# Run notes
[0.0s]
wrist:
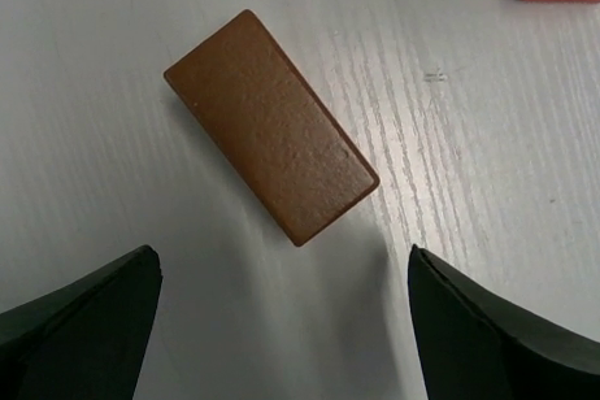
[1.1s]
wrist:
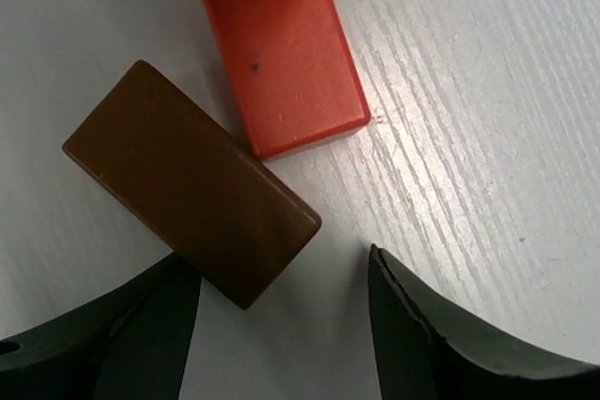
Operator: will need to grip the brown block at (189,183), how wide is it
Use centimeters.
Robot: Around 3.0 cm
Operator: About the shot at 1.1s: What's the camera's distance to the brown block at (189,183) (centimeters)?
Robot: Around 12.2 cm
